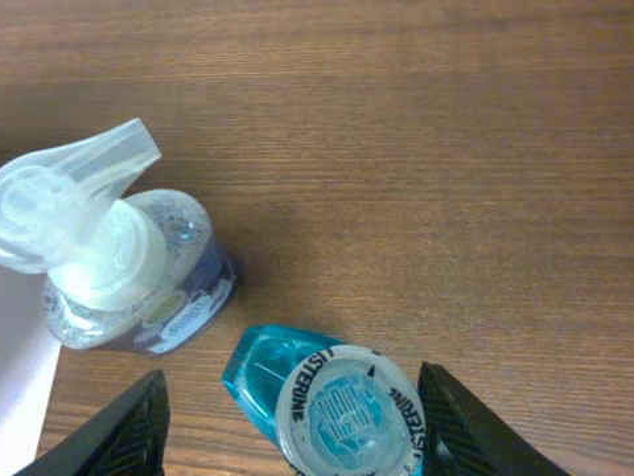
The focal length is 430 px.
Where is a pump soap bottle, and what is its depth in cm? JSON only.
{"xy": [128, 253], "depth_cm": 15.6}
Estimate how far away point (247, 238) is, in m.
0.288
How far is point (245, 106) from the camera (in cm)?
32.2
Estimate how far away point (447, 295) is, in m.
0.268
